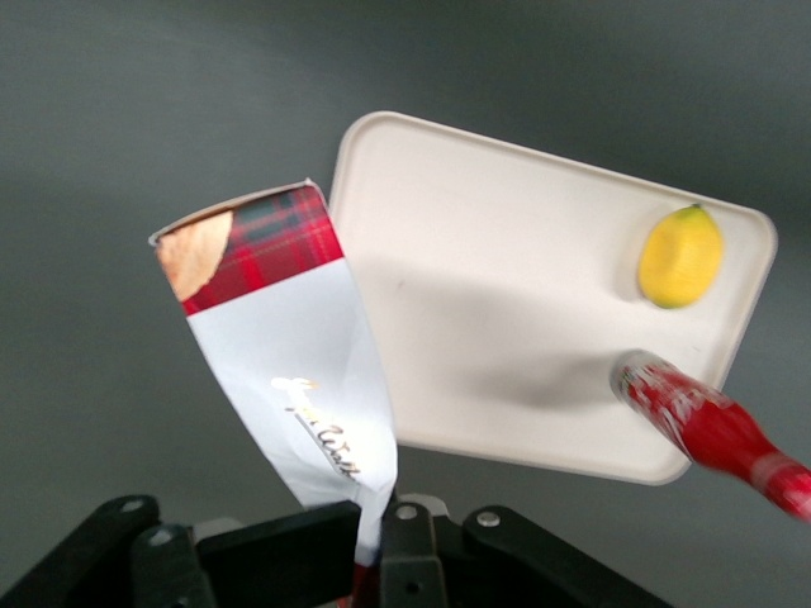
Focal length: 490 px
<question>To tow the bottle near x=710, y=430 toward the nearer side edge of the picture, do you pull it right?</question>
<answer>yes</answer>
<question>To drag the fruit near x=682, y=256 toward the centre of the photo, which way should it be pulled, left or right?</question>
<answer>left</answer>
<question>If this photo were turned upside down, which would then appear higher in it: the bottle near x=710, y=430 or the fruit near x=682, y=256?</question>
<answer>the bottle</answer>
